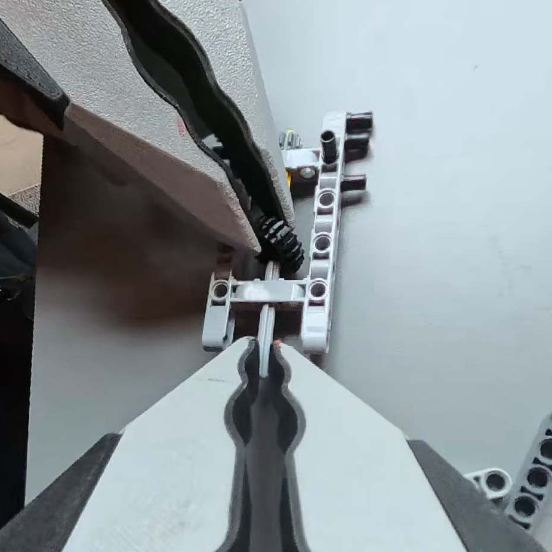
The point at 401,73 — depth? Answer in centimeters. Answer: About 18.9 cm from the camera.
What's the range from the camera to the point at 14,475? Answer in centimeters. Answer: Roughly 19.4 cm from the viewpoint.
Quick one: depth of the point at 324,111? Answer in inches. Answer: Depth: 7.6 in.
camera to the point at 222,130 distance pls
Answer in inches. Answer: 6.4 in or so.
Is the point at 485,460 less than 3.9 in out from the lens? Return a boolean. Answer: false
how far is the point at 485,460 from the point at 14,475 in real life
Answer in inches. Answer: It's about 7.5 in.
